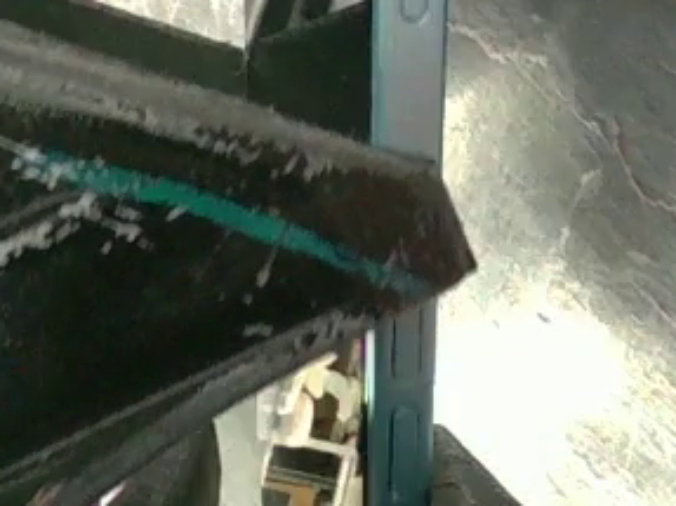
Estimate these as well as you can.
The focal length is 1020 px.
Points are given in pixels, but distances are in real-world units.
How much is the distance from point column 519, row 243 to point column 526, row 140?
Around 20 mm.

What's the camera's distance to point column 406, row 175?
Around 100 mm.

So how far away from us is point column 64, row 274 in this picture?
Around 91 mm.

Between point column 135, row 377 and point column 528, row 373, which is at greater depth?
Point column 528, row 373.

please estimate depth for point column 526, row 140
Around 169 mm.

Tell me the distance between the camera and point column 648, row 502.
Around 175 mm.

